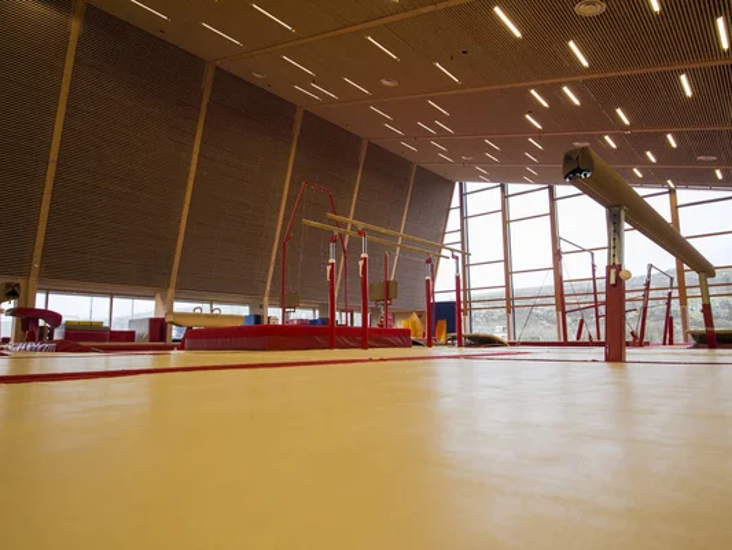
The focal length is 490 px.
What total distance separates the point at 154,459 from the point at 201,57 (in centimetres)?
1321

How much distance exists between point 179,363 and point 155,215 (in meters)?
9.89

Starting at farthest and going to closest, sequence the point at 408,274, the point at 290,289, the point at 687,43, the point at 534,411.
the point at 408,274
the point at 290,289
the point at 687,43
the point at 534,411

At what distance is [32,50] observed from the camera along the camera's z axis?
970 cm

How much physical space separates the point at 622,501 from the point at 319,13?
9884mm

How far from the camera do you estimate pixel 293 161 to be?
14784 millimetres

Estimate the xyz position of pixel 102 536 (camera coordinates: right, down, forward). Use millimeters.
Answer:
(-218, 216, 400)

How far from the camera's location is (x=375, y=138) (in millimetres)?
16407

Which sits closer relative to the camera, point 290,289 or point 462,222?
point 290,289

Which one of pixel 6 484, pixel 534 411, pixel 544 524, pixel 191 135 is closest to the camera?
pixel 544 524

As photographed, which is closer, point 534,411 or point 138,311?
point 534,411

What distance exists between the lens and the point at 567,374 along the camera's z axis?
2425 mm

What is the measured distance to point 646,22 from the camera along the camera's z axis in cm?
760

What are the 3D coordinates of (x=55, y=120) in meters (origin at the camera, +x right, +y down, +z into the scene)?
(-6.63, -3.30, 10.30)

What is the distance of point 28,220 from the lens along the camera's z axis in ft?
34.0

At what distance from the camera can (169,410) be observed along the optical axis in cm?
123

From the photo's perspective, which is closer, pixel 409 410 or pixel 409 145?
pixel 409 410

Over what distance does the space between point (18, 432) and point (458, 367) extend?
2394 millimetres

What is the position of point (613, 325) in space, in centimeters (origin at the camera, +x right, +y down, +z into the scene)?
(183, 37, 370)

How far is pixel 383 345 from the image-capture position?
8810mm

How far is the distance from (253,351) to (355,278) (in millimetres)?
11004

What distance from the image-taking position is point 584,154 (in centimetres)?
330

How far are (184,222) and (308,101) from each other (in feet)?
15.8
